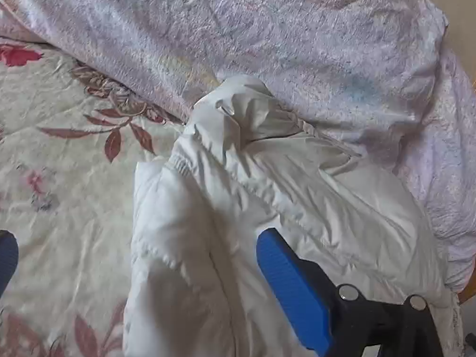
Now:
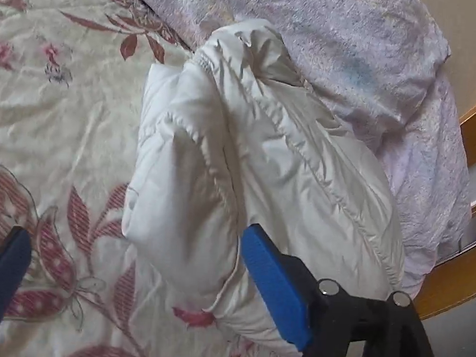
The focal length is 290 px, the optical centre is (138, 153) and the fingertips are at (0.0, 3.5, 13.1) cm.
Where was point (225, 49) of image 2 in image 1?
[204, 134]
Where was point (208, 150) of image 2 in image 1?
[187, 273]
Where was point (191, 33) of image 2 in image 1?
[177, 105]
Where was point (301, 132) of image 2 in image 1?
[297, 203]
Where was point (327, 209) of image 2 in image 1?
[337, 273]
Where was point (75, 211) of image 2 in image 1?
[83, 334]
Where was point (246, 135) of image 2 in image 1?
[235, 228]
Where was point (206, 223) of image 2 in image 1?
[198, 335]
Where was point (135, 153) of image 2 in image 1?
[130, 269]
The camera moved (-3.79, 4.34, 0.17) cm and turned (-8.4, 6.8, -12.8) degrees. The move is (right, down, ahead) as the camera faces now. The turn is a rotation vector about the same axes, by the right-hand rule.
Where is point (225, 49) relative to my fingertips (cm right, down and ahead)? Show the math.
Match in image 1: (204, 134)
Lens distortion: too large to triangulate
Estimated depth ≈ 20.0 cm
Right of the camera ≈ 6.5 cm
Down from the camera ≈ -7.7 cm
From the fingertips = (right, down, depth) - fingertips = (6.5, -7.7, 20.0) - (0.0, 3.5, 13.1) = (6.5, -11.2, 6.9) cm
Between the fingers? no
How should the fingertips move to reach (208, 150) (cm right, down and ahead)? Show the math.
Match in image 1: (187, 273)
Lens distortion: too large to triangulate
Estimated depth ≈ 14.6 cm
Right of the camera = (x - centre x) · depth / focal length = (208 - 138) · 14.6 / 290 = 3.5 cm
Down from the camera = (y - centre y) · depth / focal length = (150 - 153) · 14.6 / 290 = -0.2 cm
From the fingertips = (right, down, depth) - fingertips = (3.5, -0.2, 14.6) - (0.0, 3.5, 13.1) = (3.5, -3.7, 1.5) cm
Between the fingers? no
